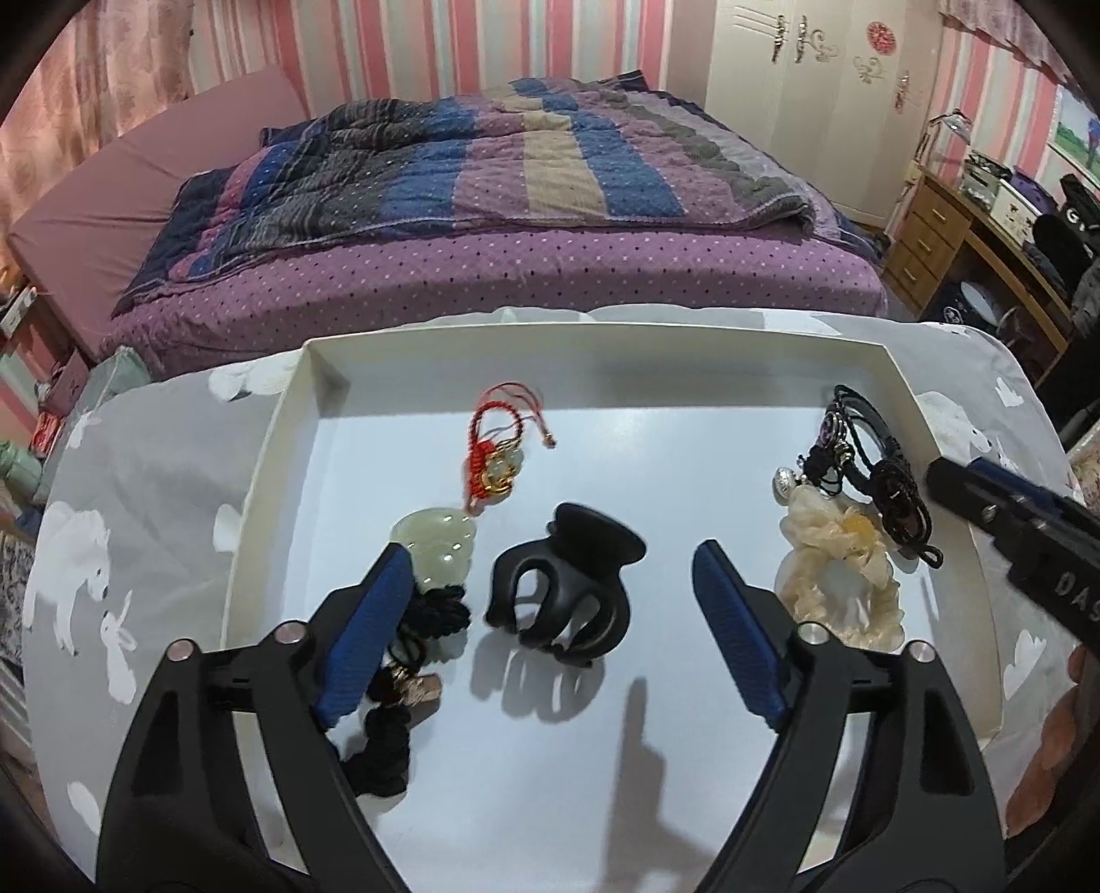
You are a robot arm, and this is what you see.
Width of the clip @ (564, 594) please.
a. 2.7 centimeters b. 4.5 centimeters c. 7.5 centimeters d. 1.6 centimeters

b

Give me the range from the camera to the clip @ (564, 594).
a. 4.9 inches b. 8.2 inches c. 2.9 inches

a

